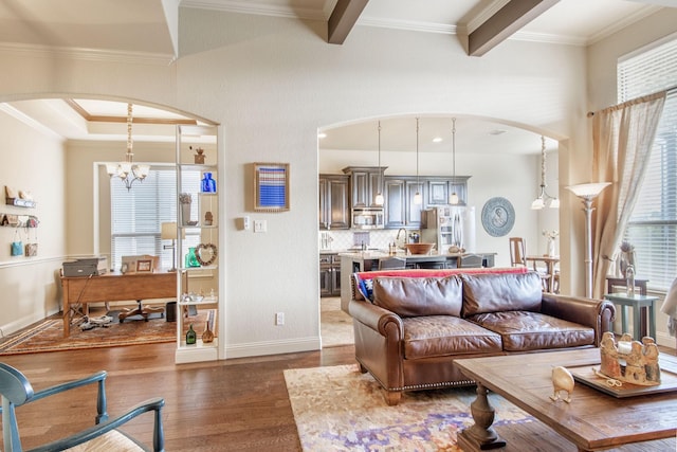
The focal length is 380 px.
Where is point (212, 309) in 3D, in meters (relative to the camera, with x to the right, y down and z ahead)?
(-2.07, 1.37, 6.20)

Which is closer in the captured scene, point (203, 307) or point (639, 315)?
point (639, 315)

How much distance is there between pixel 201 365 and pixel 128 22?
2958 mm

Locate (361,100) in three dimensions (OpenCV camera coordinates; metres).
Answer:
(0.25, -1.36, 4.08)

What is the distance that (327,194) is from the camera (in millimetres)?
7652

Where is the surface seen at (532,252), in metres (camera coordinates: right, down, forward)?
(4.66, 0.63, 9.08)

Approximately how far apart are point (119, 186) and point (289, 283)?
459 centimetres

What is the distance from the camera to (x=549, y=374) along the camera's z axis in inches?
78.5

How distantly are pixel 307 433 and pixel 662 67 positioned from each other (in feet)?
16.0

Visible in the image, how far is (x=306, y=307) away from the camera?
3924 mm

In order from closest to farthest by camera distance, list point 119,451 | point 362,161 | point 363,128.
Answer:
point 119,451 < point 363,128 < point 362,161

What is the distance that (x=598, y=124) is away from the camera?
14.7 ft

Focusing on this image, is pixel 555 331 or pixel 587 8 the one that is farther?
pixel 587 8

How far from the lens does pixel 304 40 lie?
3.94m

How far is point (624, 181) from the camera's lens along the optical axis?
4156 millimetres

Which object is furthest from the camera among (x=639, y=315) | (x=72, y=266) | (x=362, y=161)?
(x=362, y=161)

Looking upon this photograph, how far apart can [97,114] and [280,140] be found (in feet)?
12.7

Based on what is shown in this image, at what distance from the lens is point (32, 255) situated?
5.25m

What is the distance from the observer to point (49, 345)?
13.6 feet

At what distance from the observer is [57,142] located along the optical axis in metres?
6.10

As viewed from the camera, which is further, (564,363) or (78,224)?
(78,224)

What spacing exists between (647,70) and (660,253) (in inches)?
77.9

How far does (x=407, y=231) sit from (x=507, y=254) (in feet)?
8.37
